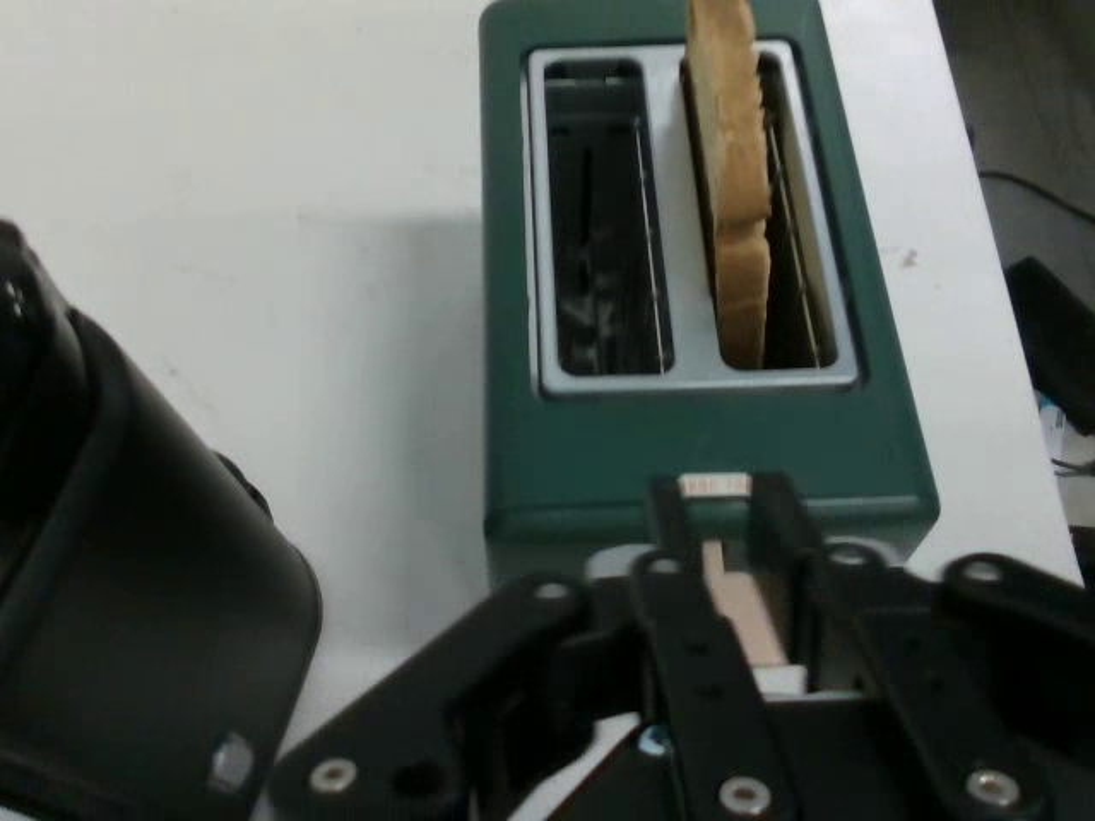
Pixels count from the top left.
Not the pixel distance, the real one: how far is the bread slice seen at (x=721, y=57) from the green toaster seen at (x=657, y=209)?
5.9 cm
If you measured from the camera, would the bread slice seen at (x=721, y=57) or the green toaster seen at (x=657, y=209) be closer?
the bread slice
